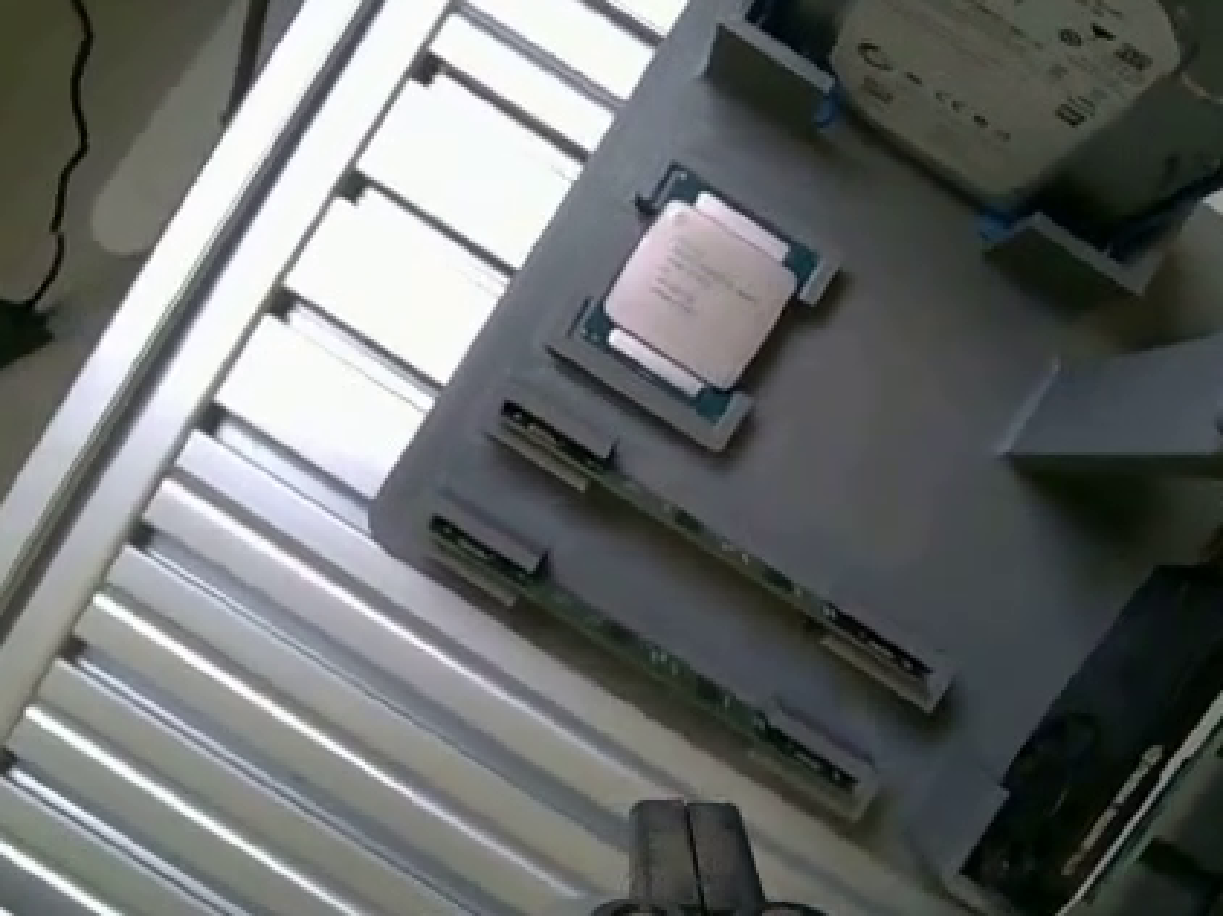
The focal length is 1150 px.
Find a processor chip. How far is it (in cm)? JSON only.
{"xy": [696, 300], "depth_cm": 30.9}
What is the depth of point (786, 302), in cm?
31.0
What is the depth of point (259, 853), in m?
0.340
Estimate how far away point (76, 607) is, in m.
0.337
